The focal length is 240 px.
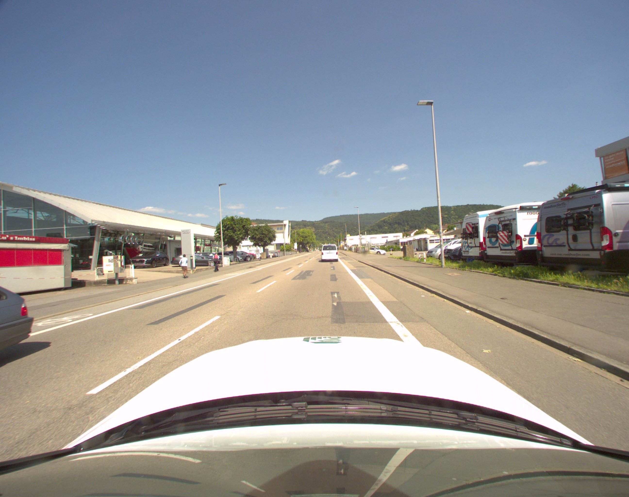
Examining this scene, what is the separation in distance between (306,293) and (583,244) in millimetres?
8172

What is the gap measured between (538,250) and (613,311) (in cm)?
443

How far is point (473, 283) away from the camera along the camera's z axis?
26.1 ft

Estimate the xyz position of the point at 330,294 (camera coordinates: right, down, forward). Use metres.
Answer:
(0.40, 1.55, 7.79)

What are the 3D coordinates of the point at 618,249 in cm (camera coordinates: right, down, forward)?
(769, 6, 604)

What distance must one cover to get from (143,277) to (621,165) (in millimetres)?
46704

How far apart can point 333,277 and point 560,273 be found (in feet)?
26.9

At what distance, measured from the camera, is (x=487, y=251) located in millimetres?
10708

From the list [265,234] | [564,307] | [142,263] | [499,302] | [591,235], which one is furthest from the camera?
[265,234]

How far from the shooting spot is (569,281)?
629 cm

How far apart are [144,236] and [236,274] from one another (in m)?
15.3

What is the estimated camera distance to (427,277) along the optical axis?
10000mm

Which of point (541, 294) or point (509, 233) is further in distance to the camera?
point (509, 233)

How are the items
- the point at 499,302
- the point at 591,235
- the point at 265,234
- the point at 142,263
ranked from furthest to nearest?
the point at 265,234 → the point at 142,263 → the point at 591,235 → the point at 499,302

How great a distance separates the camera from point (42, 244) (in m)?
11.8

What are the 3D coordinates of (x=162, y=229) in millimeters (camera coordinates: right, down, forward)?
(-19250, -2111, 29037)

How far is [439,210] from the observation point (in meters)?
12.8

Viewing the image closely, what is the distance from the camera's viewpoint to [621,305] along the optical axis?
4465 millimetres

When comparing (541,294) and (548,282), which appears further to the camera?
(548,282)

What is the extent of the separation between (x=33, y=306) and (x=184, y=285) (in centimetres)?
1010

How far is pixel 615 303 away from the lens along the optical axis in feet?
15.1

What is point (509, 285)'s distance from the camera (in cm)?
702

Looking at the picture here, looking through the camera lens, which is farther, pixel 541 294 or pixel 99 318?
pixel 99 318
